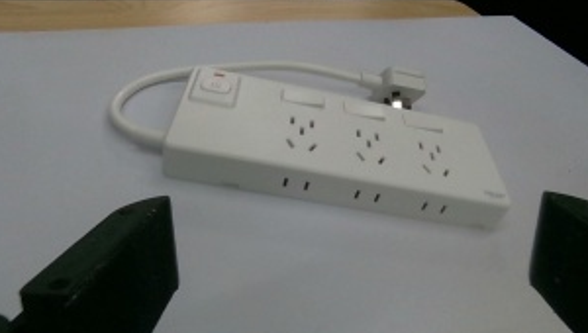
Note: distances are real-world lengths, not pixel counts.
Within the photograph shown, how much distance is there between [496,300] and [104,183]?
228 millimetres

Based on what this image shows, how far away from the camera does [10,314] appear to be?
17.3 centimetres

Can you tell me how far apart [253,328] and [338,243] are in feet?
0.232

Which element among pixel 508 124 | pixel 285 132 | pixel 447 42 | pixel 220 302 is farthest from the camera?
pixel 447 42

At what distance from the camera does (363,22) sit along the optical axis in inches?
18.78

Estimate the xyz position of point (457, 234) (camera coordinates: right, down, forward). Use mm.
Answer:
(104, 43, 264)

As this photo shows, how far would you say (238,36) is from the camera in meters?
0.391

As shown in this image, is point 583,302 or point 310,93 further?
point 310,93

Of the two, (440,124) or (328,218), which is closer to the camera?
(328,218)

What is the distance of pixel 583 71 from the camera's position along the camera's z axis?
0.528 meters

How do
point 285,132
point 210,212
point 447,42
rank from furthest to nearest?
1. point 447,42
2. point 285,132
3. point 210,212

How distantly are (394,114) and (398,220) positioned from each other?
0.271 ft

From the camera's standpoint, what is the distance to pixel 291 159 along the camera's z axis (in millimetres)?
245

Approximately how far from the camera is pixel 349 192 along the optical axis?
25.3 centimetres

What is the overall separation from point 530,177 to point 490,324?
0.515 ft

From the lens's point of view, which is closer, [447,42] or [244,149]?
[244,149]

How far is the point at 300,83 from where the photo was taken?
0.356 meters

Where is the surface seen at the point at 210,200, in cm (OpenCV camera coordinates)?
(-4.7, 2.0, 24.2)

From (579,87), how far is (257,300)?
1.564ft

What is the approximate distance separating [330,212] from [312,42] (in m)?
0.218

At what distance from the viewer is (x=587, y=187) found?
336 millimetres

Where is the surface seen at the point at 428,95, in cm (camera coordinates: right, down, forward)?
(12.4, -6.6, 39.0)

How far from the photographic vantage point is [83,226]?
0.213 metres
